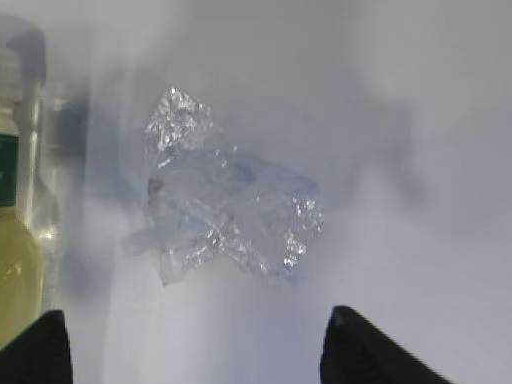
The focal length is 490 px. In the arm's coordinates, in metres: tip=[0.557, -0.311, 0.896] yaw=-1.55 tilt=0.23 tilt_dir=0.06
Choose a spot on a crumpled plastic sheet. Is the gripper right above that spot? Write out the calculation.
Crumpled plastic sheet: at (227, 209)
Spot straight below the gripper: (192, 241)
Offset right in the picture ≈ 0.015 m
Offset up in the picture ≈ 0.012 m
Picture right, in the arm's axes = (cos(yaw), sin(yaw)) = (cos(-1.55), sin(-1.55)) = (0.021, -1.000)
Picture up, in the arm's axes = (-sin(yaw), cos(yaw)) = (1.000, 0.021)
Move = offset right * picture right + offset up * picture up = 0.015 * (0.021, -1.000) + 0.012 * (1.000, 0.021) = (0.012, -0.015) m
Goal = tip + move = (0.557, -0.311) + (0.012, -0.015) = (0.569, -0.326) m
Length of the move = sqrt(0.012^2 + (-0.015)^2) = 0.019 m
Lined up (within 0.02 m)? 0.019 < 0.02, so yes
